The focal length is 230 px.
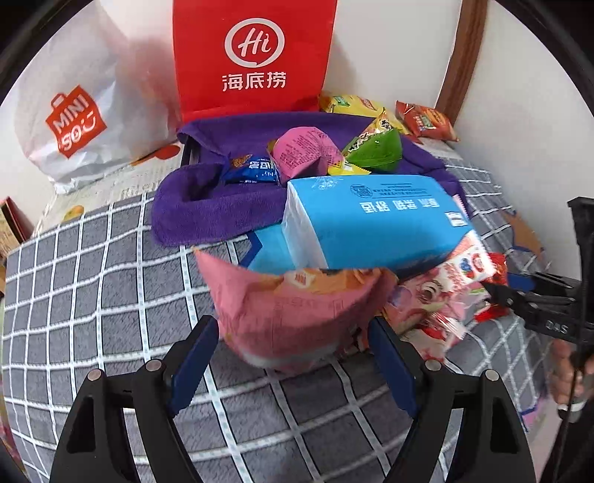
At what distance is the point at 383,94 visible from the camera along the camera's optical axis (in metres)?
0.427

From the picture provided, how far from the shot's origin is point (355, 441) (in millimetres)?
105

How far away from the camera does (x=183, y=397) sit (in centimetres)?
6.3

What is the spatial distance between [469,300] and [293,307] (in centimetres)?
15.4

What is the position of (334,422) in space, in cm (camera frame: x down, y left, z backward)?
(10.3, -2.6, -11.4)

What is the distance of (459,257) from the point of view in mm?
132

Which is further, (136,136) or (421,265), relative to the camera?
(136,136)

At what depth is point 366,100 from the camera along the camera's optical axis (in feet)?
1.266

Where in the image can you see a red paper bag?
(252, 55)

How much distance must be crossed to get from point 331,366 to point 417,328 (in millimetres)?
63

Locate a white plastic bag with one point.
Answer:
(74, 123)

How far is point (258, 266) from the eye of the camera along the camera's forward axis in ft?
0.585

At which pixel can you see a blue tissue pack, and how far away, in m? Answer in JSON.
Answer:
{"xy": [371, 222], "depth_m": 0.136}

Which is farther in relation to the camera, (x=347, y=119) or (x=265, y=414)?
(x=347, y=119)

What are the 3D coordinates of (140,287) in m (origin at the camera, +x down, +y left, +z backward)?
(0.024, 0.123, -0.155)

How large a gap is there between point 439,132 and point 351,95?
0.846 ft

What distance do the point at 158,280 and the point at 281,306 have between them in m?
0.122

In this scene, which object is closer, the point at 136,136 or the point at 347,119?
the point at 136,136

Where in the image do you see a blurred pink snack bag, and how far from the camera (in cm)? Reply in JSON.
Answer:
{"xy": [290, 312], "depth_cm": 9.6}

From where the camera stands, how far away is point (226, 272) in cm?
9.8

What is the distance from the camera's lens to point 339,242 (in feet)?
0.418
